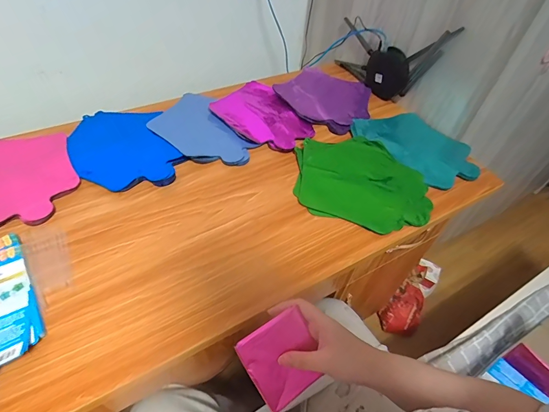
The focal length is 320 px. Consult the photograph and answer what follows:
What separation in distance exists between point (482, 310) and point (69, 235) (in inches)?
59.66

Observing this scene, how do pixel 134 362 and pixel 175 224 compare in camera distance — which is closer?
pixel 134 362

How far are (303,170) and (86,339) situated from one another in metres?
0.441

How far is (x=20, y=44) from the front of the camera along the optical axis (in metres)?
1.018

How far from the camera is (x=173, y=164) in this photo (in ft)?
2.063

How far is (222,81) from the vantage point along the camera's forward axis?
3.744 ft

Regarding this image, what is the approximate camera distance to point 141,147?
2.116ft

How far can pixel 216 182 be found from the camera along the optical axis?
61.6cm

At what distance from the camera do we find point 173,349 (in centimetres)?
40.3

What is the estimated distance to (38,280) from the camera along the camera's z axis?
17.95 inches

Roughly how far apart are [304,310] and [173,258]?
0.690 feet

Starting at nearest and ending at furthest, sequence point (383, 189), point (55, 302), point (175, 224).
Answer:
1. point (55, 302)
2. point (175, 224)
3. point (383, 189)

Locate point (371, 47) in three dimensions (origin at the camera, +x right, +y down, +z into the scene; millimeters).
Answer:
(246, -401, 822)

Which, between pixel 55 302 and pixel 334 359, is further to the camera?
pixel 55 302

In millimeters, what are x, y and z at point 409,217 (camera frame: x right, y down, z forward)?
(240, 20, 576)

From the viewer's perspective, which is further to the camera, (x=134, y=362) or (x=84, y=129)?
(x=84, y=129)

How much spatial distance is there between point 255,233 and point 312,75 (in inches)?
21.50

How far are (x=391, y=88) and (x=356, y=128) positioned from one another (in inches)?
7.47

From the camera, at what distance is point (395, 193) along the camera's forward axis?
61.3 cm

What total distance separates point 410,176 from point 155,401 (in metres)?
0.642

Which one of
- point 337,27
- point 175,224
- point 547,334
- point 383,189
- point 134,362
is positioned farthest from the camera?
point 337,27

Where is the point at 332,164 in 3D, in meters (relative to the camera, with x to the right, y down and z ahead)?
(0.113, -0.081, 0.632)

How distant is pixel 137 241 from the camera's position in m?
0.514
